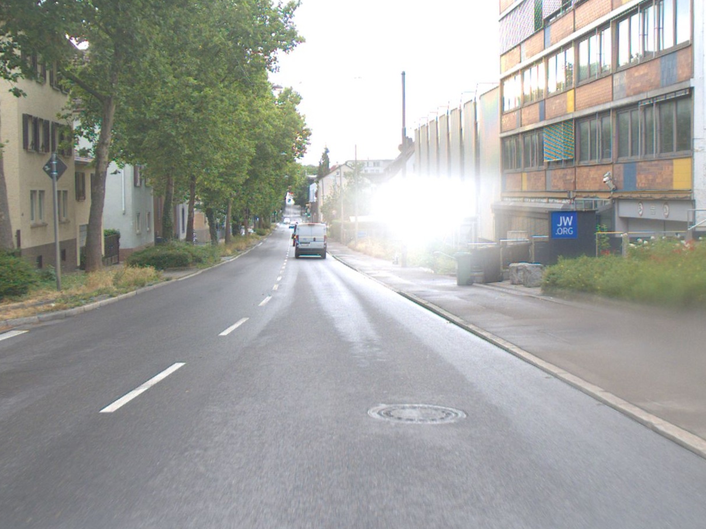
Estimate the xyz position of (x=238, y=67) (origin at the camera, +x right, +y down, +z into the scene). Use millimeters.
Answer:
(-5610, -9179, 45841)

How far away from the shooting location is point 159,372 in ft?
34.2

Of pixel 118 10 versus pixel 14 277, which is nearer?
pixel 14 277

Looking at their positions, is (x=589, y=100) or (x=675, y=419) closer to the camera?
(x=675, y=419)

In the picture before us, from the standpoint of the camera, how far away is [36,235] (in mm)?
39224

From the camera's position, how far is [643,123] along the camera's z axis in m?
33.5

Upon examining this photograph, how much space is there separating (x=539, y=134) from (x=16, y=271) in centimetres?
3462

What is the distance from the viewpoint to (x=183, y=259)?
39.5 meters

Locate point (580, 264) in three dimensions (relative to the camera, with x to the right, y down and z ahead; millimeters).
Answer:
(4921, -7, 20446)

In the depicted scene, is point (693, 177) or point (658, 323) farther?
point (693, 177)

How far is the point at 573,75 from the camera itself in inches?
1622

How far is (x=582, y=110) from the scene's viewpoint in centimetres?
3993

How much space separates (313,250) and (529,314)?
45.5 metres

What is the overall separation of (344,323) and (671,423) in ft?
29.6

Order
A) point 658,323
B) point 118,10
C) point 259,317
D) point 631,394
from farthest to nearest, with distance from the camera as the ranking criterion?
point 118,10 → point 259,317 → point 658,323 → point 631,394

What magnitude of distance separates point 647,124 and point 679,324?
24381 millimetres

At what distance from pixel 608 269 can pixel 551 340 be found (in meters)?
6.15

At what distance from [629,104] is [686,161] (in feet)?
18.8

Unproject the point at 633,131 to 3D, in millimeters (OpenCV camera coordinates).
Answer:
(10882, -4929, 36419)

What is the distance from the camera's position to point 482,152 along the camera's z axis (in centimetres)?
6216

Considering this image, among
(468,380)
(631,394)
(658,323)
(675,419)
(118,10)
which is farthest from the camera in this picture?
(118,10)

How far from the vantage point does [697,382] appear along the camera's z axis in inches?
351

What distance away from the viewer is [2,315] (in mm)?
15664
